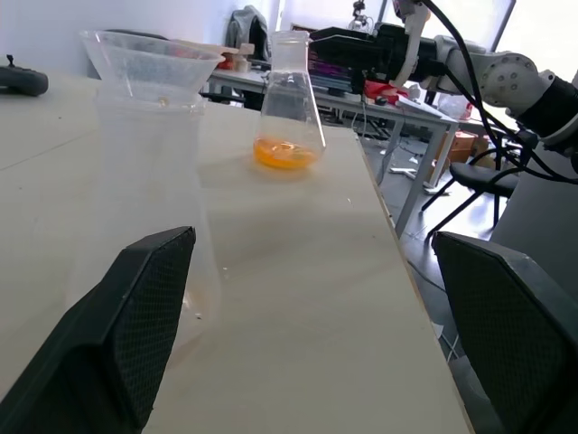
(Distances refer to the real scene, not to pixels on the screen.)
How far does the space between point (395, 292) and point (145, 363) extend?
238 mm

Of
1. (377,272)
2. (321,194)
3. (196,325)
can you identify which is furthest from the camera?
(321,194)

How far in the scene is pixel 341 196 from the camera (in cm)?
42.9

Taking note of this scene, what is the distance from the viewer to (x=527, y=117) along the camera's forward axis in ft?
1.238

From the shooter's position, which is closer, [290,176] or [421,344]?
[421,344]

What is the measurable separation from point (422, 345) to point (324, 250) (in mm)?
114

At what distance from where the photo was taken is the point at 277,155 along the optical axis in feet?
1.510

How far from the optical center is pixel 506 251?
0.248 ft

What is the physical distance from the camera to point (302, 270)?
278 millimetres

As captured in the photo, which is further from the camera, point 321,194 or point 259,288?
point 321,194

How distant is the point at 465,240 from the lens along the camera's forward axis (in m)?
0.088

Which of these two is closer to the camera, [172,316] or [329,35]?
[172,316]

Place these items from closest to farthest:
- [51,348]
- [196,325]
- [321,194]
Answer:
[51,348] → [196,325] → [321,194]

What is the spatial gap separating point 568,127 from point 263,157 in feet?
1.112

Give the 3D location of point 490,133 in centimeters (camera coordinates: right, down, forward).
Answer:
(22.2, -9.4, 38.6)

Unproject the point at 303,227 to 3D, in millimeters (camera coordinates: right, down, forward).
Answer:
(15, 8, 345)

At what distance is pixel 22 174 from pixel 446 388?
39.3 cm

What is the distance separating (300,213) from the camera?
0.370 m

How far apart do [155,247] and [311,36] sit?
36.6 cm

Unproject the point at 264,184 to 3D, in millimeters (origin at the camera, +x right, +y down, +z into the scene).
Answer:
(-28, -40, 416)

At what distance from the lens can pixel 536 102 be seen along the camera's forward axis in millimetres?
363

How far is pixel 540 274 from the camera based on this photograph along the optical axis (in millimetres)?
69

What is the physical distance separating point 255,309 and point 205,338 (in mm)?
40
